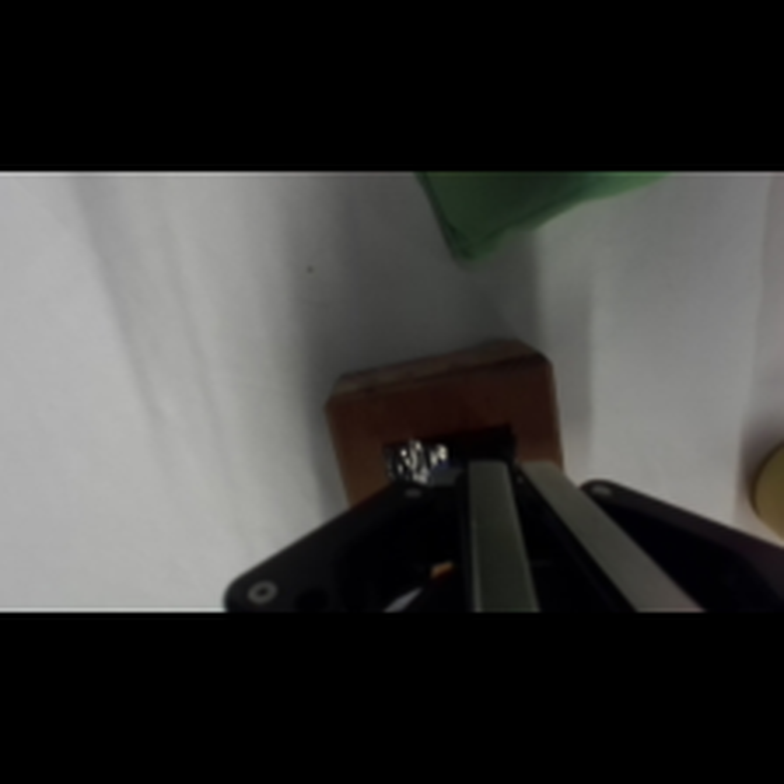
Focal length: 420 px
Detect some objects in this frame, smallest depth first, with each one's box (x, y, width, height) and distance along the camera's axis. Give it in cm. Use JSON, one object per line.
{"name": "brown wooden box", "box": [326, 340, 238, 164], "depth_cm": 16.0}
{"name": "green cloth", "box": [420, 172, 245, 87], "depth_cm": 17.5}

